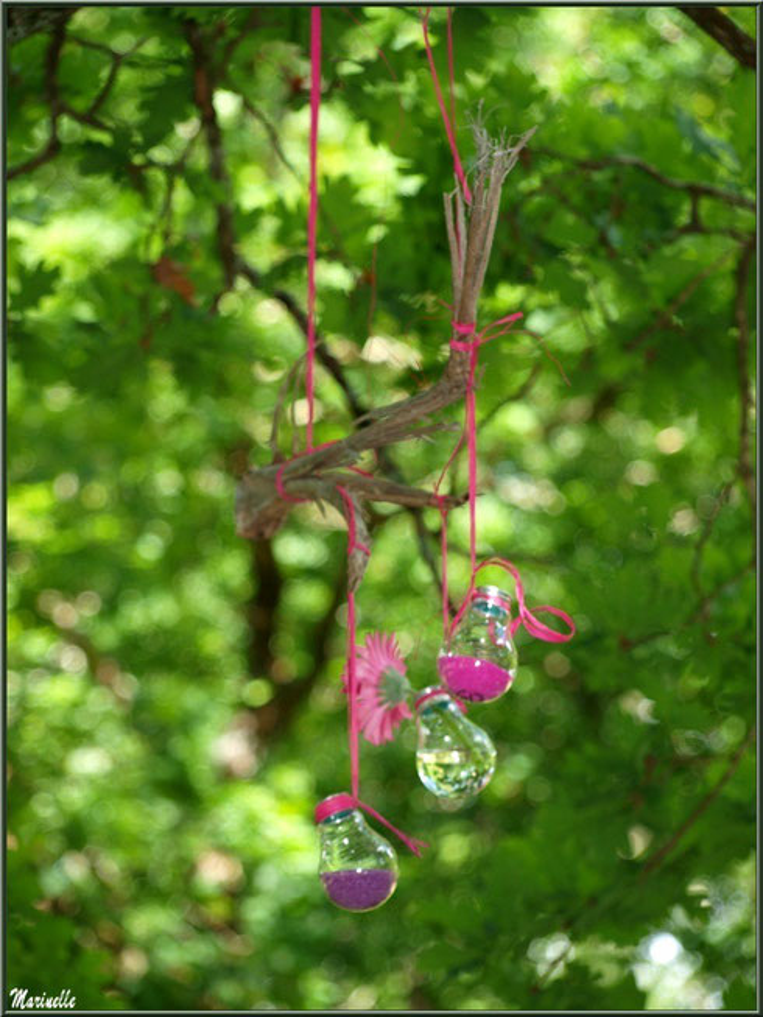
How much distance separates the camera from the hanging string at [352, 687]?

Somewhere near 1378 mm.

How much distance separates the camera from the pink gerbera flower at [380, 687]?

Somewhere near 1421 mm.

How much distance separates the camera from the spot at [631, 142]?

Somewhere near 1996 mm.

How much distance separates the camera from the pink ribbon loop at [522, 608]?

Somewhere near 1331 mm.

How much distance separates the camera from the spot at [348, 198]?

Somewhere near 1992 mm.

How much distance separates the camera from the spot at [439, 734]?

Somewhere near 1350 mm.

